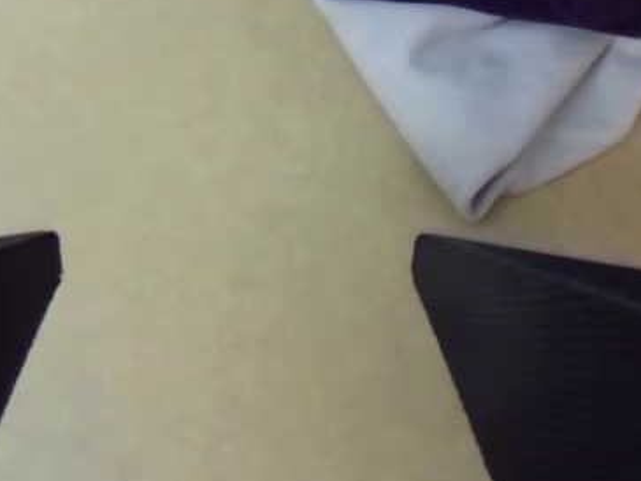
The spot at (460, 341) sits 0.10 metres from the camera.
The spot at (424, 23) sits 0.20 metres from the camera.
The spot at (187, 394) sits 0.19 metres from the camera.
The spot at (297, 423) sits 0.18 metres from the camera.
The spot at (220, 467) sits 0.18 metres from the camera.
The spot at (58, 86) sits 0.24 metres from the camera.
